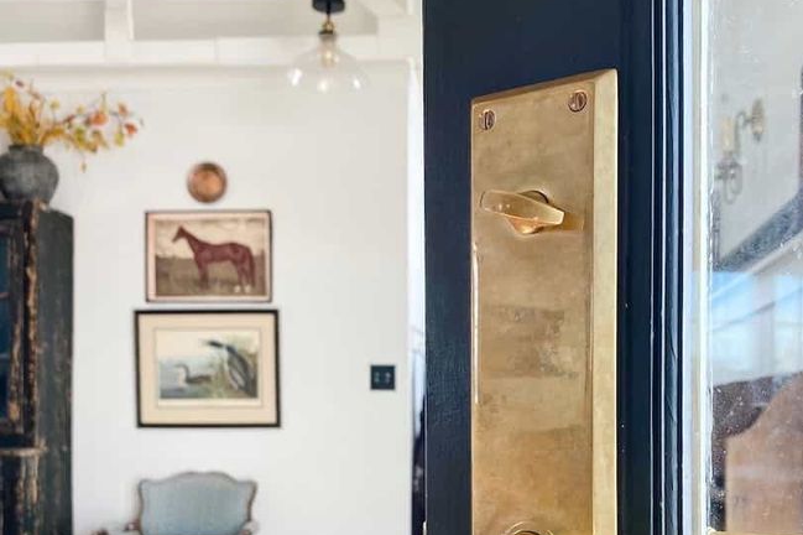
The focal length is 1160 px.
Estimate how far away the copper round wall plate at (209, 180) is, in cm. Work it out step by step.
Endpoints: (207, 161), (207, 204)
Real size ≈ 19.0 cm
Size in pixels = 204 − 161 = 43 px
Distance from the camera = focal length × real size / size in pixels = 1160 × 19.0 / 43 = 512.6 cm
